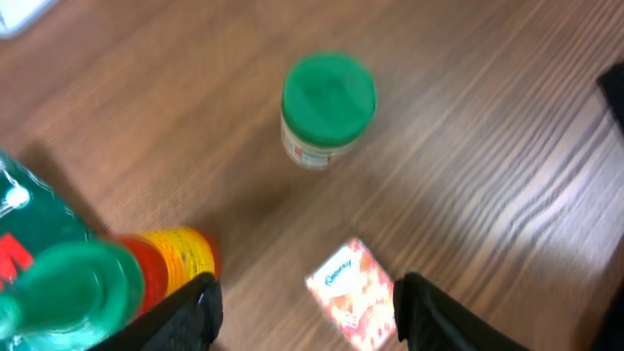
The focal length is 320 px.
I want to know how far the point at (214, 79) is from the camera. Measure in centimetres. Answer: 29.9 cm
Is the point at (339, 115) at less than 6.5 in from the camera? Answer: No
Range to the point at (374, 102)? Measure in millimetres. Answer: 218 mm
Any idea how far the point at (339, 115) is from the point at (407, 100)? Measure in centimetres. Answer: 12.9 cm
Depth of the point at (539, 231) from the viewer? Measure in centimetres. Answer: 29.9 cm
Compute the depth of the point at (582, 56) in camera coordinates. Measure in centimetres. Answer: 34.5 cm
